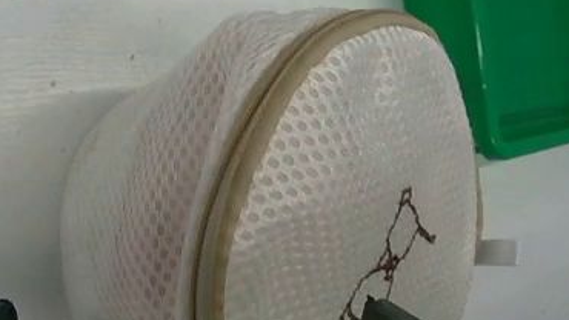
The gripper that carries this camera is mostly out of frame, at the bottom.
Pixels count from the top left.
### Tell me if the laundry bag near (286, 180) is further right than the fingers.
yes

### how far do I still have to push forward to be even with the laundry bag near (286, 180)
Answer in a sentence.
Along the tool axis, the laundry bag near (286, 180) sits beyond the tool tip by 0.036 m.

